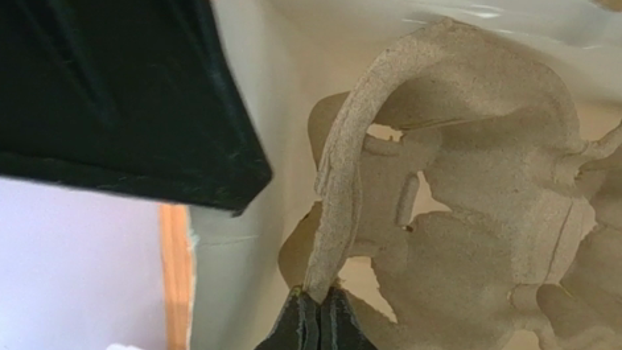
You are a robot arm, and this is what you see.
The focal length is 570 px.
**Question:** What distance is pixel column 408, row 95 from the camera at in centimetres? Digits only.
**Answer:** 15.2

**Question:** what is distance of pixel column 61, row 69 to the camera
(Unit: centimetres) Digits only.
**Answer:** 8.0

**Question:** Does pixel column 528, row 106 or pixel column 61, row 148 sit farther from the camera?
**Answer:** pixel column 528, row 106

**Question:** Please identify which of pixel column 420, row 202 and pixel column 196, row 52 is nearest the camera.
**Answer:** pixel column 196, row 52

